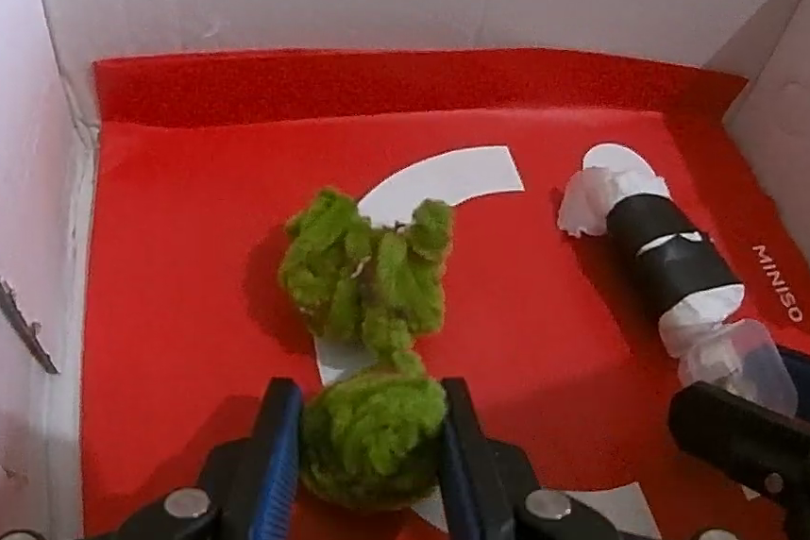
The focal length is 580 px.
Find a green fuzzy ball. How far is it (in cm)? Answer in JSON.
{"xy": [373, 428], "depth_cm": 10.4}
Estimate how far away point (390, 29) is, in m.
0.171
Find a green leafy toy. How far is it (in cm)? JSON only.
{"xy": [362, 282], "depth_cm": 12.8}
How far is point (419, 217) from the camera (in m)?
0.134
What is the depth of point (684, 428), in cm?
12.6
